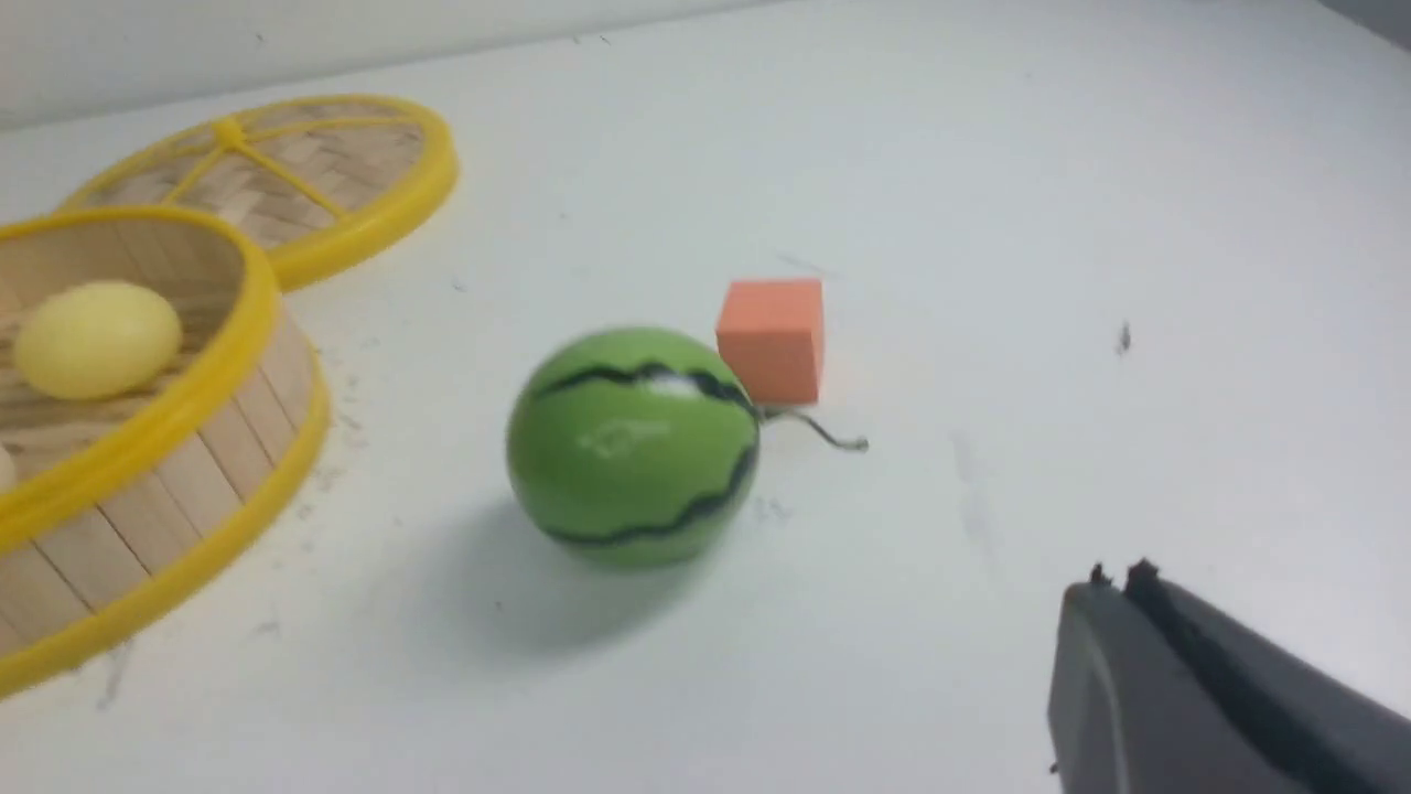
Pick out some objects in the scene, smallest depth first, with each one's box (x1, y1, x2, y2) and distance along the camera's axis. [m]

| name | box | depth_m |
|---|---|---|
| green toy watermelon | [507, 328, 762, 566] | 0.269 |
| yellow bamboo steamer basket | [0, 206, 328, 697] | 0.302 |
| orange block | [717, 279, 823, 405] | 0.351 |
| yellow bamboo steamer lid | [62, 95, 459, 290] | 0.512 |

